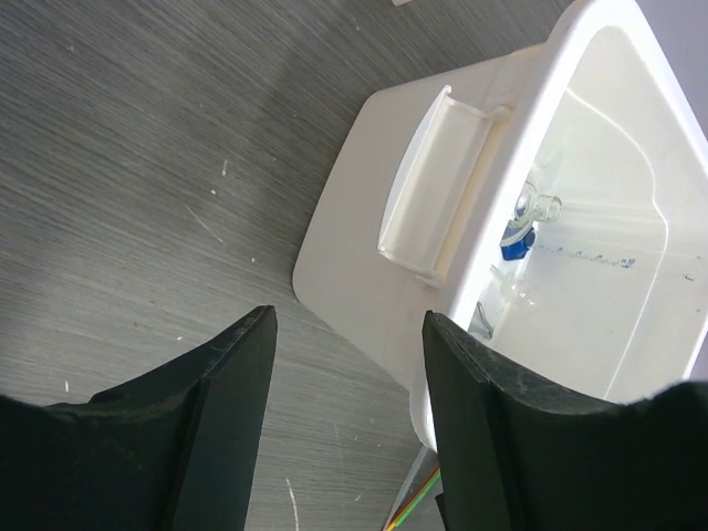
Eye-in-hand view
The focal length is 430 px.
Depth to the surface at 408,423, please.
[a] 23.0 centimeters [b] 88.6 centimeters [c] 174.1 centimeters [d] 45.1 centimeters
d
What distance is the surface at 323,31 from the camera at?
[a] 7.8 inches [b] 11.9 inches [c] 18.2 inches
b
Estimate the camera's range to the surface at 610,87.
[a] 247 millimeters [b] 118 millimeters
a
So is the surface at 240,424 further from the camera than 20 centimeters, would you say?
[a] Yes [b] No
b
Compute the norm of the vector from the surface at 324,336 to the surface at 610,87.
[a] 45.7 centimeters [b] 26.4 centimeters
b
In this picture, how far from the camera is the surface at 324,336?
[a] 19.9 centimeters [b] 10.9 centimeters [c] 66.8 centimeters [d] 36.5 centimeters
d
